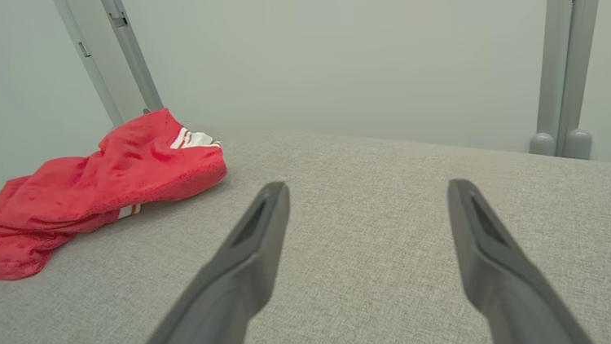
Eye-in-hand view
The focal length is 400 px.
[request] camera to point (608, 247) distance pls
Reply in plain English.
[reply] In this image, the depth of point (608, 247) is roughly 255 millimeters.
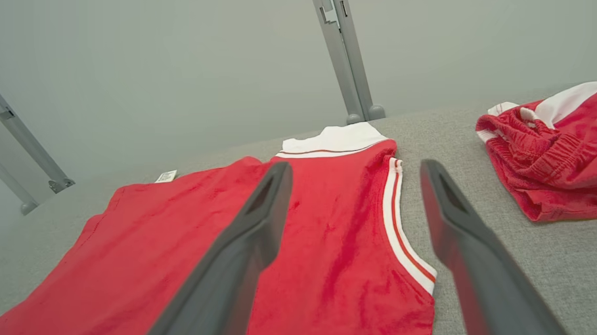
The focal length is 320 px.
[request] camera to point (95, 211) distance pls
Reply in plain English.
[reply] In this image, the depth of point (95, 211) is roughly 524 millimeters.
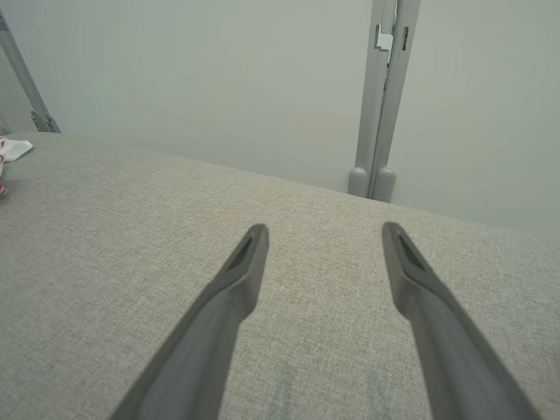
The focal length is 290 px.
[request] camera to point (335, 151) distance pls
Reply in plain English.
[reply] In this image, the depth of point (335, 151) is roughly 591 millimeters.
